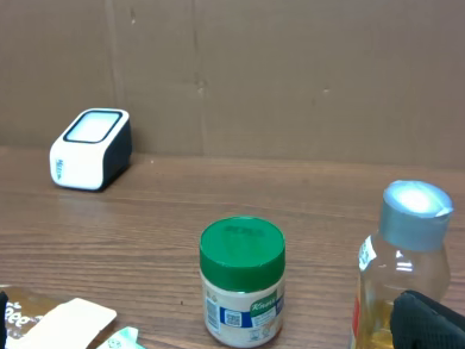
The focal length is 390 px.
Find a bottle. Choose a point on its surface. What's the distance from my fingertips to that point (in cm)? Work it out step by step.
Where the fingertips would meet: pixel (207, 309), depth ≈ 9.5 cm
Bottle: pixel (403, 256), depth ≈ 18.9 cm
Forward = object depth − fingertip depth = 18.9 − 9.5 = 9.4 cm
Right of the fingertips ≈ 9.6 cm
Down from the fingertips ≈ 0.9 cm
Total distance = √(forward² + right² + down²) = √(9.4² + 9.6² + 0.9²) = 13.5 cm
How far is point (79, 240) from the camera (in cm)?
45.3
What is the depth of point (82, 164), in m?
0.546
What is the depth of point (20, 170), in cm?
64.3
